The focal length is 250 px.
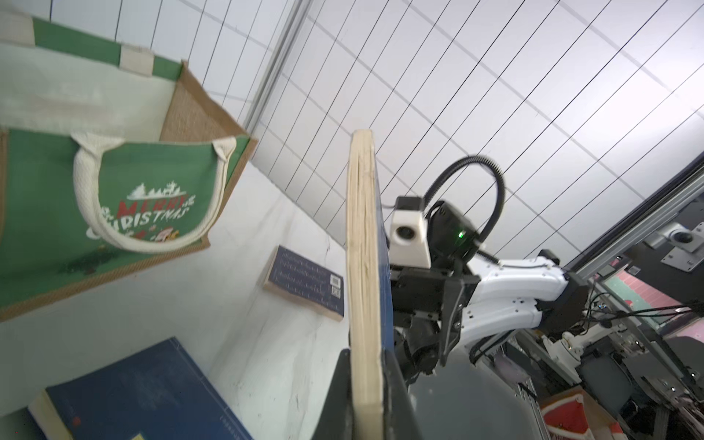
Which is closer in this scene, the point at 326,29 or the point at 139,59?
the point at 139,59

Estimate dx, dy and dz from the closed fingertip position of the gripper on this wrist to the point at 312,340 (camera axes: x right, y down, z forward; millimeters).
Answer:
(-99, 166, 381)

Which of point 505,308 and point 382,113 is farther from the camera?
point 382,113

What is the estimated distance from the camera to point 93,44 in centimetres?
30.4

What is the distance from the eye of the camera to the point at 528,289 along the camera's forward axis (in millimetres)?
419

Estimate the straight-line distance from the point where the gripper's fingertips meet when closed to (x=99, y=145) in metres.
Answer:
0.27

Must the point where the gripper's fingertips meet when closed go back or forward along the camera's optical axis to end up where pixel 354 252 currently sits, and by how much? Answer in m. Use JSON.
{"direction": "back", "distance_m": 0.020}

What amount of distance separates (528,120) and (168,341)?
2.696ft

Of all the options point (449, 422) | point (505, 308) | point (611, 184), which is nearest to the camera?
point (505, 308)

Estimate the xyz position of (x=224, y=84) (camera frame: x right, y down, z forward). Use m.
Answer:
(-0.391, -0.356, 0.688)

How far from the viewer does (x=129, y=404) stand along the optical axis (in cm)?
25.8

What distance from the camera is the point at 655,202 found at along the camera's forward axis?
563 millimetres

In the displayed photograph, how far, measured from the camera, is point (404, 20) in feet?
2.12

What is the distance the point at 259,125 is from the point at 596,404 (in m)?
1.44

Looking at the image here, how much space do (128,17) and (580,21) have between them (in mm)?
906

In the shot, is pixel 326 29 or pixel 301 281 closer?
pixel 301 281

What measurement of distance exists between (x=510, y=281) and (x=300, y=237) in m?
0.50

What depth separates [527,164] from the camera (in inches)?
25.25

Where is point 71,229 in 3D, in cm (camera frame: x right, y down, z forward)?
(-30.4, 0.8, 25.6)

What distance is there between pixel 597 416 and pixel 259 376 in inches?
40.54

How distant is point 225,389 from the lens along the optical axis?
34.0 centimetres

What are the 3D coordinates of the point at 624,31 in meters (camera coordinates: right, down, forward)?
(0.552, -0.379, 0.525)

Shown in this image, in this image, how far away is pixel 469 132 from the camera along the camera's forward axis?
0.67 metres

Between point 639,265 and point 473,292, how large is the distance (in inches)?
22.74

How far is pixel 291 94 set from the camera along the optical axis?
796mm

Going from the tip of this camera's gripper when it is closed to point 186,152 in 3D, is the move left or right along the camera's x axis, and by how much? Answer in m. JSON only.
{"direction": "left", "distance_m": 0.204}

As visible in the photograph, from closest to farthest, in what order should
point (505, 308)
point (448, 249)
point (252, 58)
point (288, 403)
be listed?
point (448, 249) → point (288, 403) → point (505, 308) → point (252, 58)
